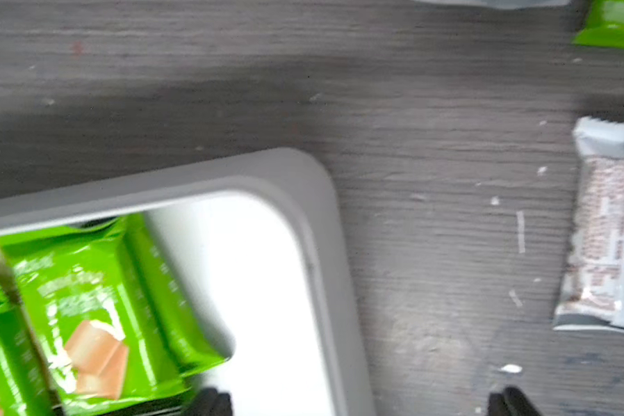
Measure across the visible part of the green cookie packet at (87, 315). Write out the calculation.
Real span: about 4.3 cm
Edge pixels: (33, 336), (144, 295)
Span in pixels = sqrt((144 - 33)^2 + (336 - 295)^2) = 118 px
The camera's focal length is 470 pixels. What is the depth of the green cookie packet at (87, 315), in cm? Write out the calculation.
Distance from the camera = focal length * real span / span in pixels = 470 * 4.3 / 118 = 17.1 cm
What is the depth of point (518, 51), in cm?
17.9
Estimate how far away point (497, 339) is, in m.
0.197
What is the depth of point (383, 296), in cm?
19.9
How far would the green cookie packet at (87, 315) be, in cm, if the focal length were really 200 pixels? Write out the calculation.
Distance from the camera = focal length * real span / span in pixels = 200 * 4.3 / 118 = 7.3 cm
